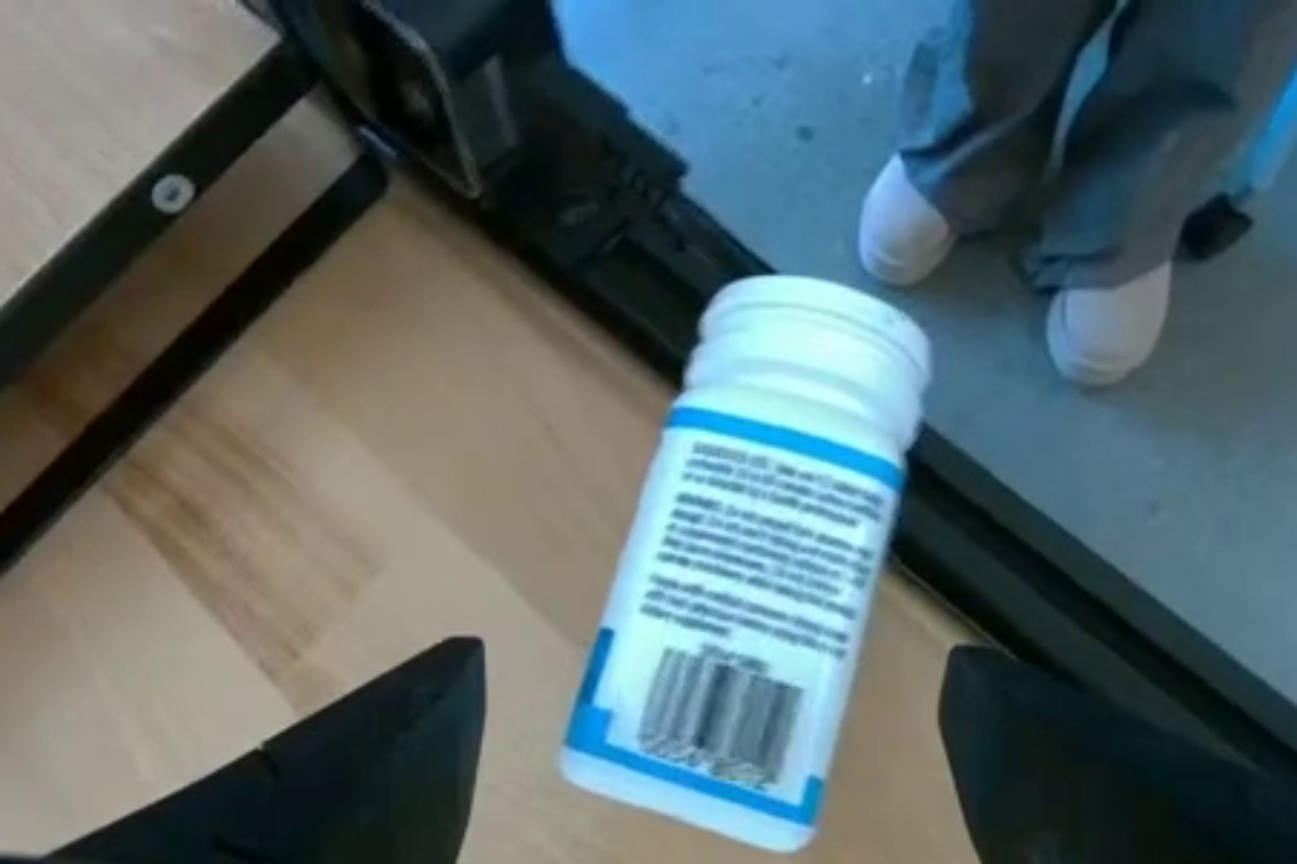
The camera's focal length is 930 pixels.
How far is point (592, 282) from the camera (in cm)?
20.0
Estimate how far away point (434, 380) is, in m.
0.216
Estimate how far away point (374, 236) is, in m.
0.226
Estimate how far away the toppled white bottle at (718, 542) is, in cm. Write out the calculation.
Real size ≈ 3.9 cm
Edges: (635, 519), (873, 587)
Size in pixels = sqrt((873 - 635)^2 + (587 - 519)^2) = 248 px
Distance from the camera = focal length * real size / size in pixels = 930 * 3.9 / 248 = 14.6 cm
